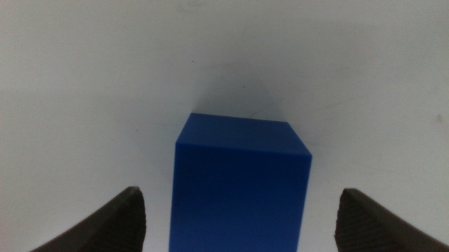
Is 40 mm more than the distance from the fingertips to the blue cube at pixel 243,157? Yes.
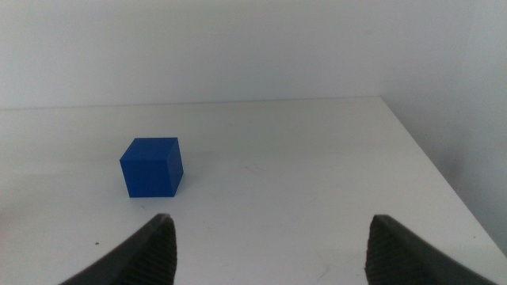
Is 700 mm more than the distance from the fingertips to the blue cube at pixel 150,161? Yes.
